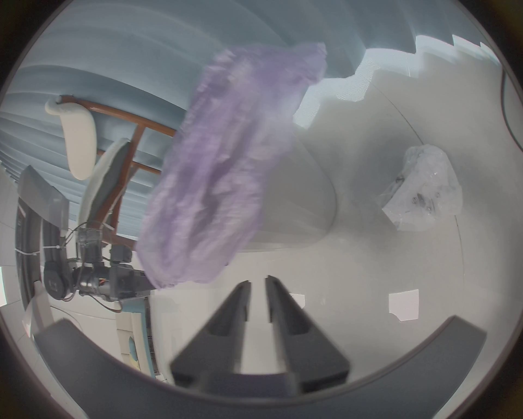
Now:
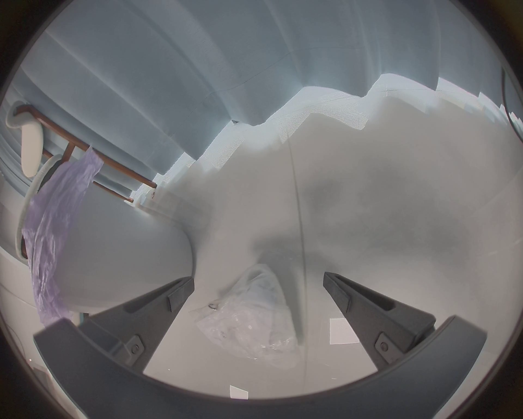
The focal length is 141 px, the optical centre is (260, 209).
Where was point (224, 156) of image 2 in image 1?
[320, 107]
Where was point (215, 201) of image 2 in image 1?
[333, 138]
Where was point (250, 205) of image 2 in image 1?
[372, 131]
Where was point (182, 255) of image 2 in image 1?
[321, 182]
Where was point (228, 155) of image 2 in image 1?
[325, 106]
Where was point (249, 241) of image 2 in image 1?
[385, 154]
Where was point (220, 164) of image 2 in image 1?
[320, 113]
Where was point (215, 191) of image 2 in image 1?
[328, 132]
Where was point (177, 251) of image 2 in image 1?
[318, 178]
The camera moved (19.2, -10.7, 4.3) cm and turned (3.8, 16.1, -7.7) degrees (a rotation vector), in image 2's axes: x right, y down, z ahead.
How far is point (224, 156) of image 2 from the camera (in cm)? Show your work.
Same point in image 1: (320, 107)
Lens distortion: too large to triangulate
Estimated depth ~ 33.3 cm
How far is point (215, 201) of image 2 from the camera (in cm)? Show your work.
Same point in image 1: (333, 138)
Lens distortion: too large to triangulate
Estimated depth ~ 28.4 cm
